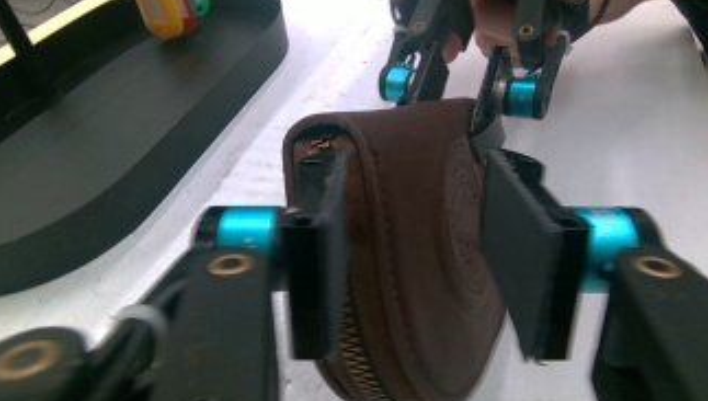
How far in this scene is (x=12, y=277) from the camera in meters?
0.217

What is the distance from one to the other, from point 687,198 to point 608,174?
0.037m

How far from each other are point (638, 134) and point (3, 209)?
35.3cm

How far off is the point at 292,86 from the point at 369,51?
6.7 centimetres

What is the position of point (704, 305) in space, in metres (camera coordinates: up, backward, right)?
(-0.014, -0.061, 0.047)

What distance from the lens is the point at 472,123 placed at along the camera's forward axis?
16.8cm

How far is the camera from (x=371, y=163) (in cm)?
11.2

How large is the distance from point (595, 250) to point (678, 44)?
33.3cm

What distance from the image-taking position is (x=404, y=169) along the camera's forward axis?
0.399ft

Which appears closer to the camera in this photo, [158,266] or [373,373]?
[373,373]

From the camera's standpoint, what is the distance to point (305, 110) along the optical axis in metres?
0.304

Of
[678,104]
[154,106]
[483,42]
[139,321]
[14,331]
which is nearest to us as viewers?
[139,321]

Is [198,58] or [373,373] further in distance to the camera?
[198,58]

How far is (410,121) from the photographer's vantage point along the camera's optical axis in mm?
136

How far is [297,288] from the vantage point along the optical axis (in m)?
0.080

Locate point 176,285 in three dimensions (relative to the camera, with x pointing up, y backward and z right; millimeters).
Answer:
(-12, -71, -26)

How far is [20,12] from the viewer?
6.694 ft

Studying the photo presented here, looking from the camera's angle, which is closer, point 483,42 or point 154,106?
point 483,42

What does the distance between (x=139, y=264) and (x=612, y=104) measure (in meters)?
0.280

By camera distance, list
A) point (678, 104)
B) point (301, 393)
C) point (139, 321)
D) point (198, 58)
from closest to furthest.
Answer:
point (139, 321) < point (301, 393) < point (678, 104) < point (198, 58)

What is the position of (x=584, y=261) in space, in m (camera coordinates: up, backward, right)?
(-0.010, -0.075, 0.037)

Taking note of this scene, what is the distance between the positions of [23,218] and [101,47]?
0.568ft

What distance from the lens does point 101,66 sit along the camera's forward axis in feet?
1.181
